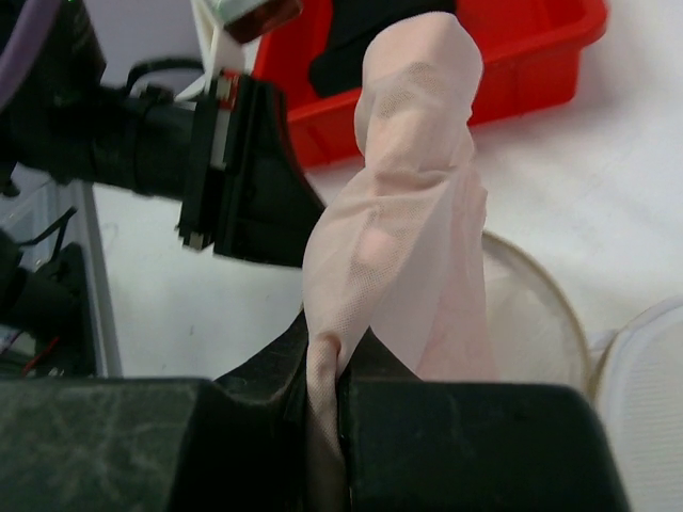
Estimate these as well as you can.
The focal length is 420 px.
the point at x=473, y=293 z distance from camera (m) ... 0.158
shallower of the point at x=131, y=47 and the point at x=109, y=347 ... point at x=109, y=347
range to the point at x=651, y=149 (m) ... 0.293
